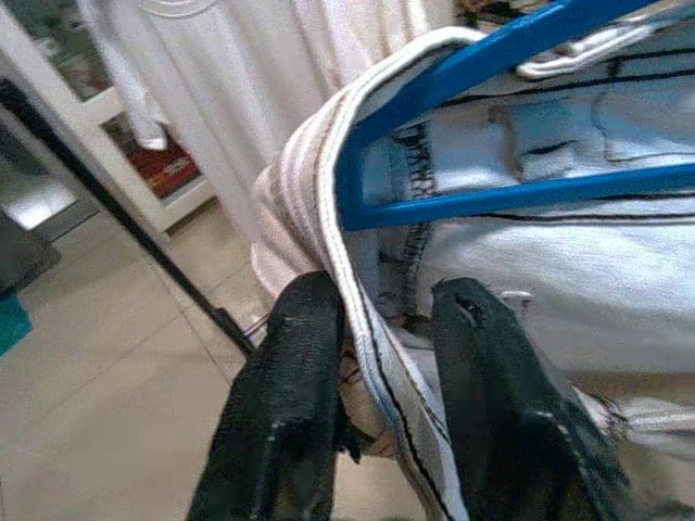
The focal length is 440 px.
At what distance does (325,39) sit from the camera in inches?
24.67

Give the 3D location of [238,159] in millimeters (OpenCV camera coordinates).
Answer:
(-206, -184, 800)

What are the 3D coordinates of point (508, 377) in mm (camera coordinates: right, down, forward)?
(23, 17, 66)

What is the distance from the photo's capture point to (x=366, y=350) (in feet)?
0.284

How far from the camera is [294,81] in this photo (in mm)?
685

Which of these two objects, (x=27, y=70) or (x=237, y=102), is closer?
(x=237, y=102)

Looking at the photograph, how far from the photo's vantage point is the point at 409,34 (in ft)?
2.209

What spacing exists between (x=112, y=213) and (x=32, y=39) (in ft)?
2.005

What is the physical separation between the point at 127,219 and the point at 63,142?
0.148 metres

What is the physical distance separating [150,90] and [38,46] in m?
0.507

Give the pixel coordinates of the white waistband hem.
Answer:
(329, 182)

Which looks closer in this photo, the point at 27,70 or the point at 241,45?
the point at 241,45

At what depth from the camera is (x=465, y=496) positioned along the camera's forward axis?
7.7cm

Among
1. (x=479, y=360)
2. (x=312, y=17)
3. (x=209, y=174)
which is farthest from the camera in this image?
(x=209, y=174)

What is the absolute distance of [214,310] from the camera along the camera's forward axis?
0.886 metres

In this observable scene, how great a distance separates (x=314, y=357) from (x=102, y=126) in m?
1.262

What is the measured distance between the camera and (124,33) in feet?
2.116

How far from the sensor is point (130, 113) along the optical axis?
73.0 cm
